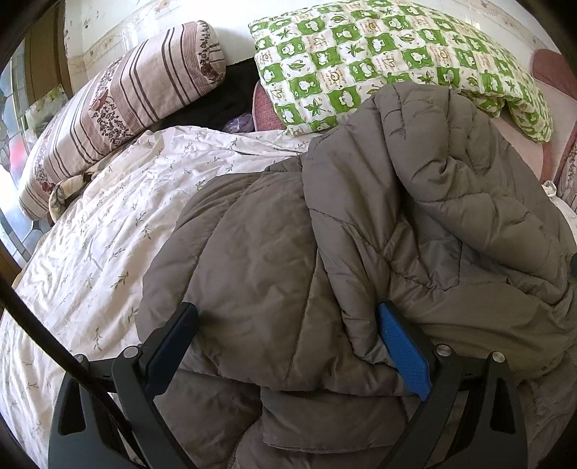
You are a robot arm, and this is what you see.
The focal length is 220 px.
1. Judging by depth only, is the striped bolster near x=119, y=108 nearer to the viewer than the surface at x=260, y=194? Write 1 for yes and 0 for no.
0
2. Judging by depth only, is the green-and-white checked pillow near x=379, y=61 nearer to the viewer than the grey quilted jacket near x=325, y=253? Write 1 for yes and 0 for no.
0
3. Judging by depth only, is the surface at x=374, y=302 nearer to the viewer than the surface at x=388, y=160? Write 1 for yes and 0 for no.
1
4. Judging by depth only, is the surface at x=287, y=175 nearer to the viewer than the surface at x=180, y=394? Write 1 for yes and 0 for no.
0
